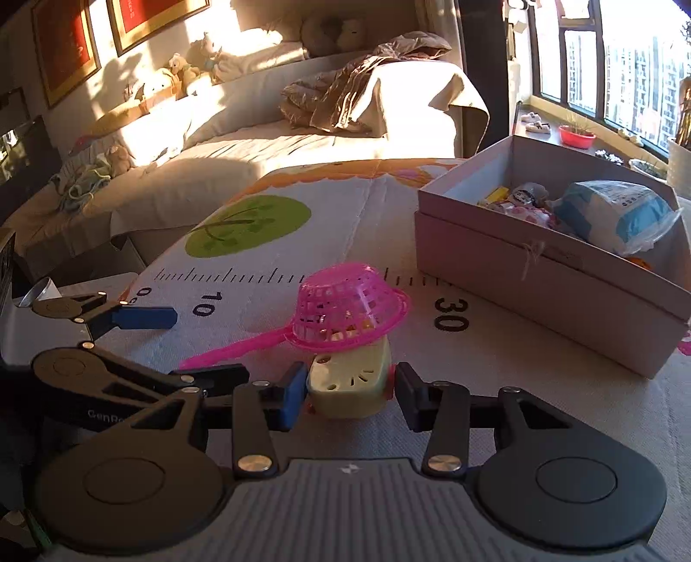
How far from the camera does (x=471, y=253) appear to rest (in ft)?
0.658

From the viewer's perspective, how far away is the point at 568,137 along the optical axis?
1991 mm

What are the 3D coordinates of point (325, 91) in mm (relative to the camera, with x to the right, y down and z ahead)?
(-86, -719, 1004)

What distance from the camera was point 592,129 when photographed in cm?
201.5

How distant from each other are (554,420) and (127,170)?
210.5cm

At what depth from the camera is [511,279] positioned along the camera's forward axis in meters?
0.186

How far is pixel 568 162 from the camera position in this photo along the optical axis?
25.5cm

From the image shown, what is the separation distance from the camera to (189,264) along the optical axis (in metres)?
0.318

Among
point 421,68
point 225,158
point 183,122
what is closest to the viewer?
point 421,68

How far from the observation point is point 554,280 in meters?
0.161

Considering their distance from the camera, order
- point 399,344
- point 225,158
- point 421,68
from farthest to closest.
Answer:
point 225,158, point 421,68, point 399,344

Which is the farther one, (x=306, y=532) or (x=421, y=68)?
(x=421, y=68)

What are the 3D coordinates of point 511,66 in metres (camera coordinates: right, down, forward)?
(0.794, -1.094, 1.141)

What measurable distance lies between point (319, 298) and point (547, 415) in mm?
107

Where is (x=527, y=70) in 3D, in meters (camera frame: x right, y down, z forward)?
(2.214, -2.735, 2.847)

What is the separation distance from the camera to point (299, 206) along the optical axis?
376 mm

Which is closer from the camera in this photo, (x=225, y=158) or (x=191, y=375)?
(x=191, y=375)

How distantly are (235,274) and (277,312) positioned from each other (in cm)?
7.9

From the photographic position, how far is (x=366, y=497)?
0.047 m

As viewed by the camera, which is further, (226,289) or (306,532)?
(226,289)

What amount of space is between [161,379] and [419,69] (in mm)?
924

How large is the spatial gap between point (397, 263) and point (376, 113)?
0.731 meters

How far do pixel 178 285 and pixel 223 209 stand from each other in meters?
0.165
